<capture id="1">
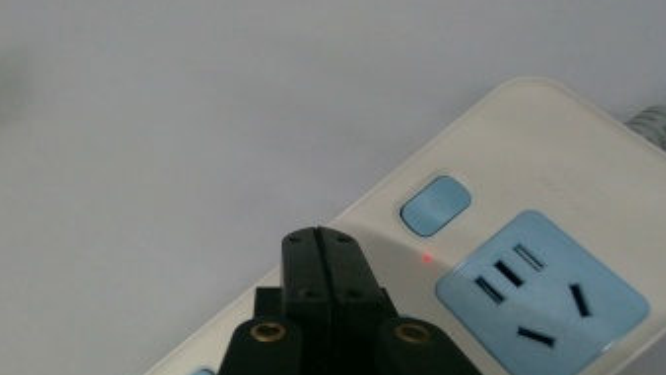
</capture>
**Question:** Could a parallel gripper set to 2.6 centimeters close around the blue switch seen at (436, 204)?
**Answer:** Yes

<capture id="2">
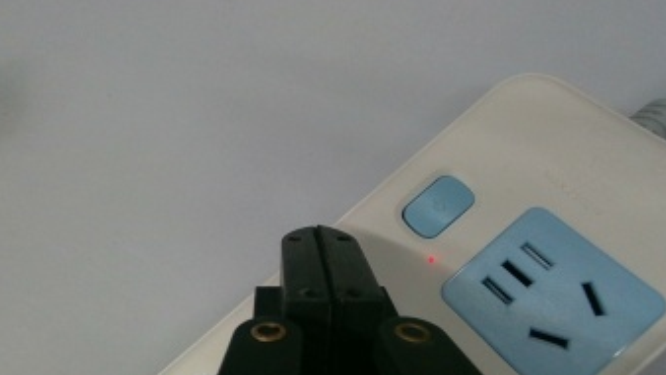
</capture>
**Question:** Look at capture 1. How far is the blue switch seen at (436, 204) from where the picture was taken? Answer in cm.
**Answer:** 11.5 centimeters

